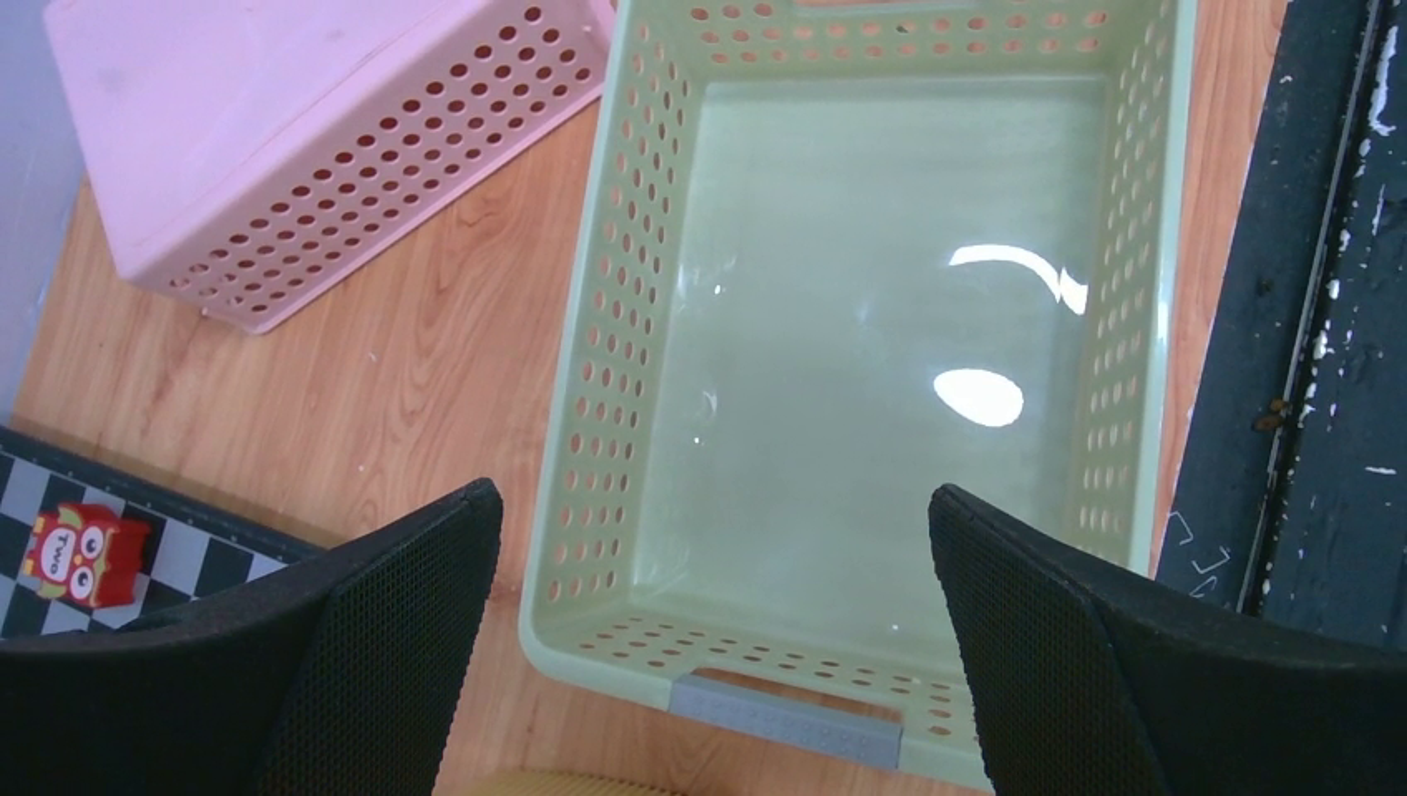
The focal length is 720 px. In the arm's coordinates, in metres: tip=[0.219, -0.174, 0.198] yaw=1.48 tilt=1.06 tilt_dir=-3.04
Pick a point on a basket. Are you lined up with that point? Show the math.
Basket: at (876, 256)
Going straight down, the gripper lands at: (848, 508)
Error right in the image ≈ 0.015 m
Error up in the image ≈ 0.116 m
Image right, in the arm's axes = (cos(yaw), sin(yaw)) = (cos(1.48), sin(1.48)) = (0.091, 0.996)
Image up, in the arm's axes = (-sin(yaw), cos(yaw)) = (-0.996, 0.091)
Move = error right × image right + error up × image up = 0.015 × (0.091, 0.996) + 0.116 × (-0.996, 0.091) = (-0.114, 0.025) m
Target = tip + move = (0.219, -0.174) + (-0.114, 0.025) = (0.105, -0.149) m
Length of the move = √((-0.114)² + 0.025²) = 0.117 m
Lined up (within 0.02 m)? 0.117 ≥ 0.02, so no
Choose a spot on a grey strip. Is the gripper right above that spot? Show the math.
Grey strip: at (818, 728)
Going straight down, the gripper lands at: (848, 508)
Error right in the image ≈ 0.003 m
Error up in the image ≈ -0.073 m
Image right, in the arm's axes = (cos(yaw), sin(yaw)) = (cos(1.48), sin(1.48)) = (0.091, 0.996)
Image up, in the arm's axes = (-sin(yaw), cos(yaw)) = (-0.996, 0.091)
Move = error right × image right + error up × image up = 0.003 × (0.091, 0.996) + (-0.073) × (-0.996, 0.091) = (0.073, -0.004) m
Target = tip + move = (0.219, -0.174) + (0.073, -0.004) = (0.292, -0.178) m
Length of the move = √(0.073² + (-0.004)²) = 0.073 m
Lined up (within 0.02 m)? 0.073 ≥ 0.02, so no
